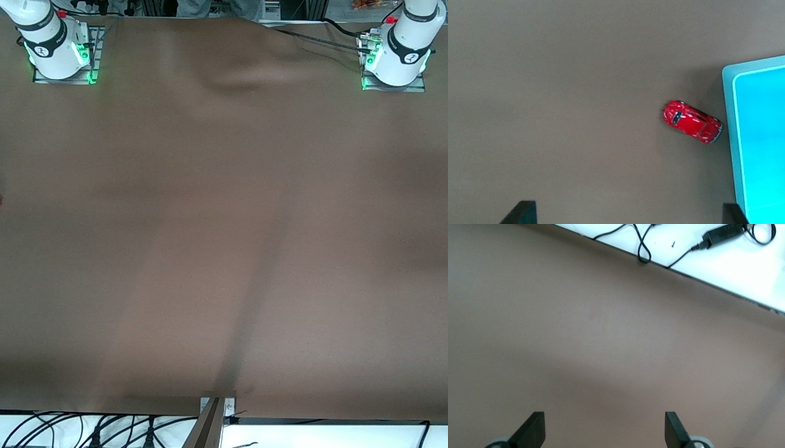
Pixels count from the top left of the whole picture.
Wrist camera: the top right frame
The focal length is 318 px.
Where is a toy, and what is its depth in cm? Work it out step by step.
Location: (692, 122)
Endpoints: (664, 108), (718, 134)
Size in pixels = sqrt((718 - 664)^2 + (134 - 108)^2) = 60 px
Real size ≈ 10.8 cm
Depth = focal length * real size / size in pixels = 318 * 10.8 / 60 = 57.2 cm
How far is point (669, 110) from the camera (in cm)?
55.1
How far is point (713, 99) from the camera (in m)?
0.571
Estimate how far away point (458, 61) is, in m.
0.529
